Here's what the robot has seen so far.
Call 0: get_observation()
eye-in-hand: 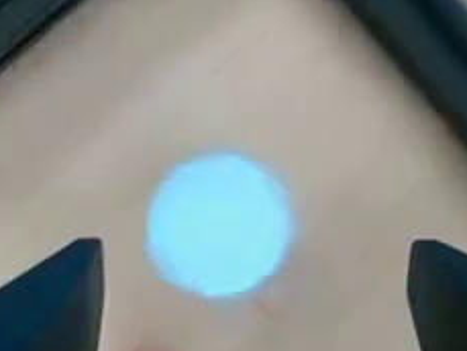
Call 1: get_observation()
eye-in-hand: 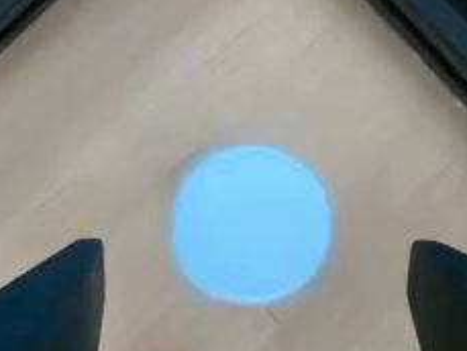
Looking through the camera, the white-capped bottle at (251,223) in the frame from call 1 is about 107 mm away.
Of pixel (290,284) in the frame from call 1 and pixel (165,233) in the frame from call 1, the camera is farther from pixel (165,233) in the frame from call 1.
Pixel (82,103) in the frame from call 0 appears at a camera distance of 179 mm.
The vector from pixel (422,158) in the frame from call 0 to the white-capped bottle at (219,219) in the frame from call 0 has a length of 87 mm.
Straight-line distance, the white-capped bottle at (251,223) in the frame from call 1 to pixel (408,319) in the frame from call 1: 83 mm.
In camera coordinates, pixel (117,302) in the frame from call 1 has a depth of 168 mm.
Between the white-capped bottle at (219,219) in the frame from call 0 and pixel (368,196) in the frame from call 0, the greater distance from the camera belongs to pixel (368,196) in the frame from call 0.
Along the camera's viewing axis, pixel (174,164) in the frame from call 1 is 166 mm out.
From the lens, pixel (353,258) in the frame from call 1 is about 171 mm away.
